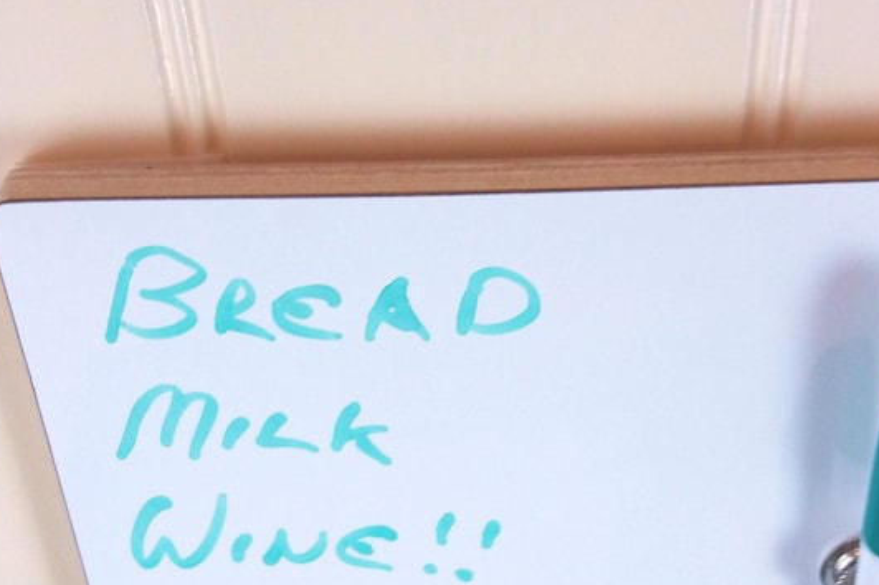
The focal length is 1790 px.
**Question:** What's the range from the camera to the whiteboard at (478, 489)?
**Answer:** It's 428 mm away.

